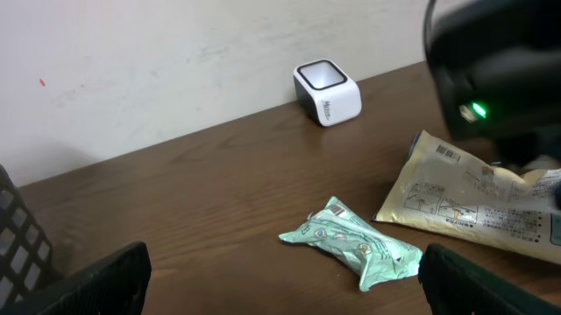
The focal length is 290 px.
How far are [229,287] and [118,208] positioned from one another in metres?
0.23

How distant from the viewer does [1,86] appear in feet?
1.47

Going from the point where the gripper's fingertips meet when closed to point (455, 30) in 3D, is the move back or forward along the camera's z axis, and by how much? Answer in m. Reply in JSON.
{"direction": "forward", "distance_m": 0.033}

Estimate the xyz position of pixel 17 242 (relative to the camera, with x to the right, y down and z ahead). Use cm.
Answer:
(-23.1, 7.4, 24.6)

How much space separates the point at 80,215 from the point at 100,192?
0.168 feet

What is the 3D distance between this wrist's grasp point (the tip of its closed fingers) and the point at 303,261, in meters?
0.20

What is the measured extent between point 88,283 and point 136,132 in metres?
0.53

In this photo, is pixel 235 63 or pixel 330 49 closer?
pixel 235 63

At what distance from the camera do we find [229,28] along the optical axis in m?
0.52

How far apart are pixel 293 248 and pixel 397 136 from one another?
0.25 m

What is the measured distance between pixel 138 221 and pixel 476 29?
0.40m

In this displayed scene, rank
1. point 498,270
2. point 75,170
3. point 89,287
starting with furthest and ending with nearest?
point 75,170, point 498,270, point 89,287

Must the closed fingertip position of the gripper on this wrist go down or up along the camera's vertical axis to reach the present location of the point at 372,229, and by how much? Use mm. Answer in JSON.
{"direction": "down", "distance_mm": 32}

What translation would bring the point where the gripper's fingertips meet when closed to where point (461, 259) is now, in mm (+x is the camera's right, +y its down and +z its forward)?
(51, -6, -17)

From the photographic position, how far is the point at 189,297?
0.27 metres

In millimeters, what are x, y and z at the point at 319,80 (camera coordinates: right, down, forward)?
(66, -136, 502)

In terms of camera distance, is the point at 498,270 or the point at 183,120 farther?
the point at 183,120

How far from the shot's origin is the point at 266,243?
12.15 inches

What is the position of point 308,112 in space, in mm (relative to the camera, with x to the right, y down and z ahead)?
(50, -85, 533)

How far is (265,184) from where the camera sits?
1.303 ft

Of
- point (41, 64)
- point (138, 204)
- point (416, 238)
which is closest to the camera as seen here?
point (416, 238)

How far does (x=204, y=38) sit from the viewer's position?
1.684 ft

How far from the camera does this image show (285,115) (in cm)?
57.4

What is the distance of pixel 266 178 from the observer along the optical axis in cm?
40.9

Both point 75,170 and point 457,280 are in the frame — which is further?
point 75,170

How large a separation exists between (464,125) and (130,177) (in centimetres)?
48.5

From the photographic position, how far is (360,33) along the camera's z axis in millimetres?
609
